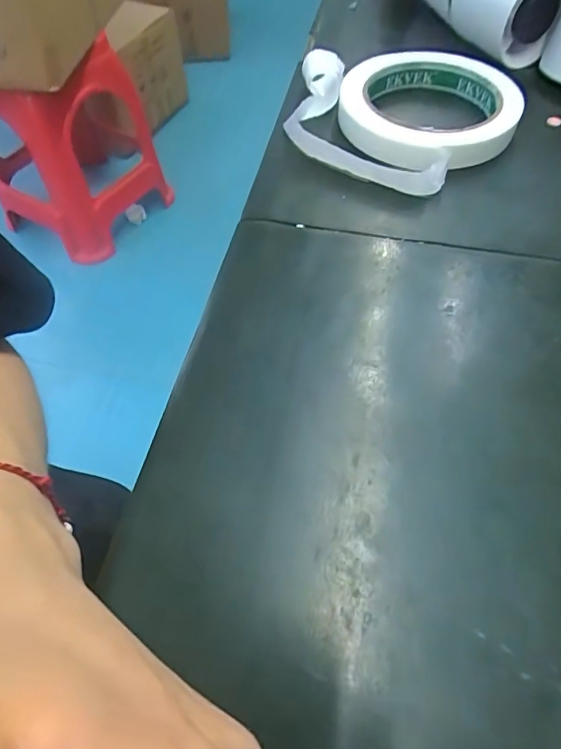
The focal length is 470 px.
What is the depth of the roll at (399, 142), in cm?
28.1
